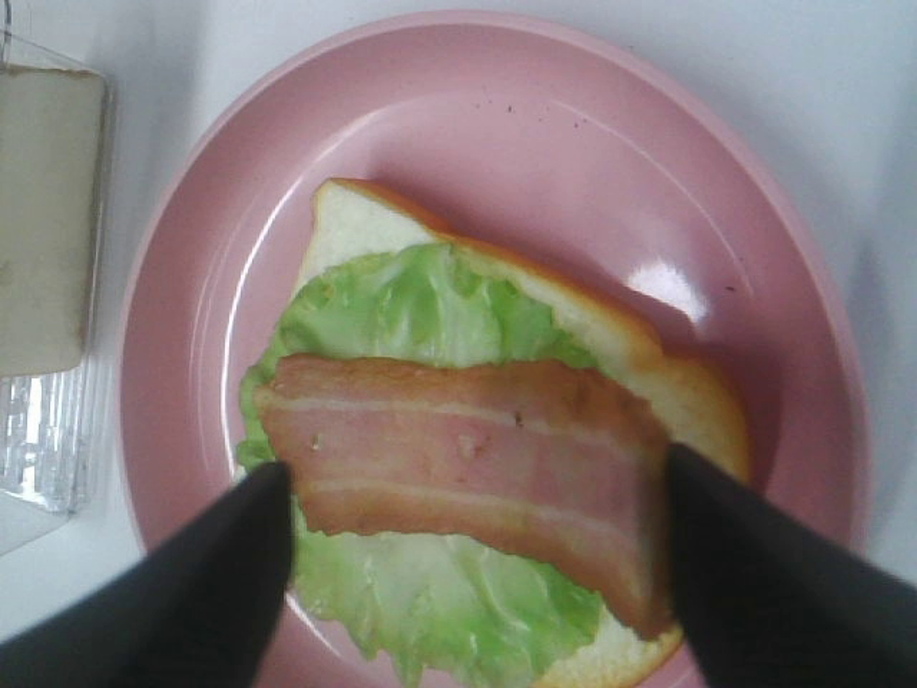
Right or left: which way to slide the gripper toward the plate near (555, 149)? Right.
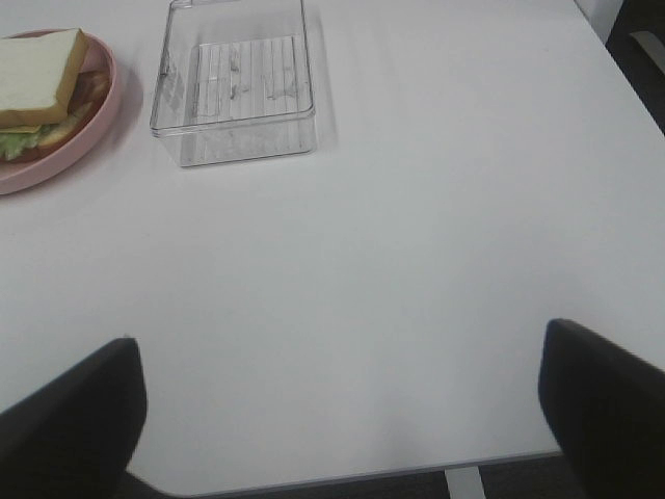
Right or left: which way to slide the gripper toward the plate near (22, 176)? Left.
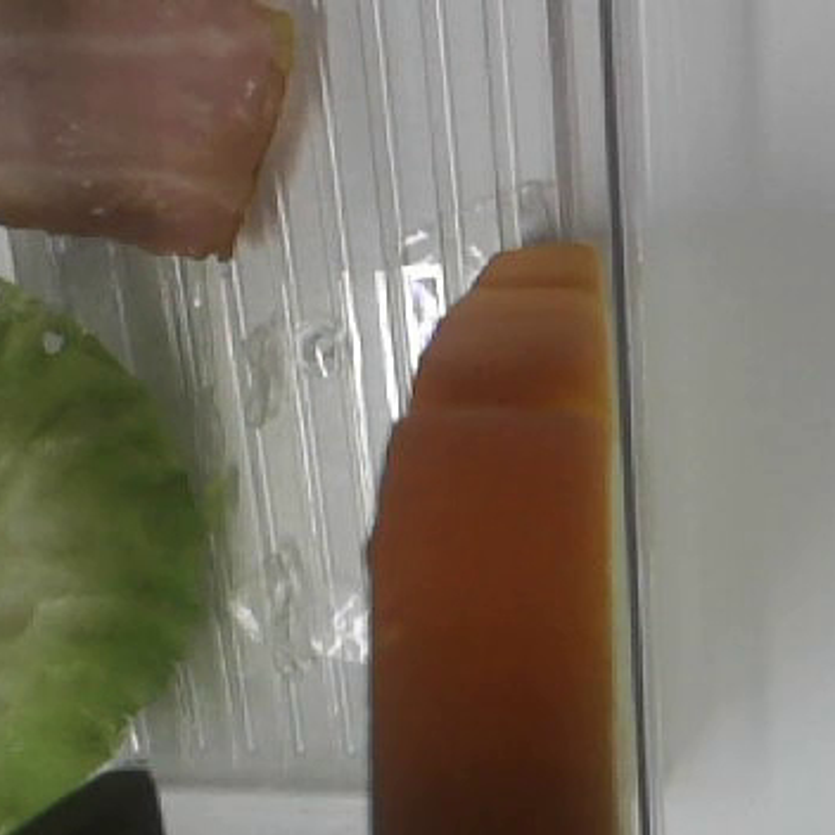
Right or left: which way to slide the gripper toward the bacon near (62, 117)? Left.
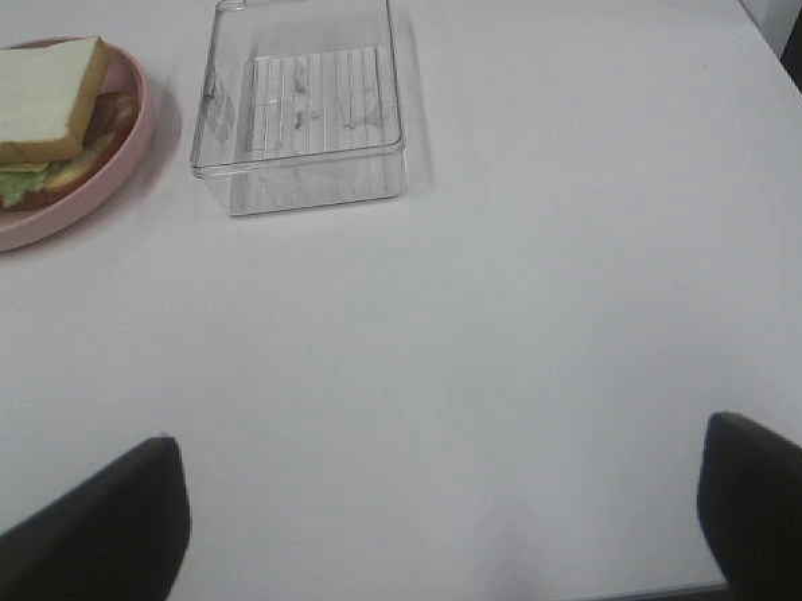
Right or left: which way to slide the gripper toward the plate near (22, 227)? Left.
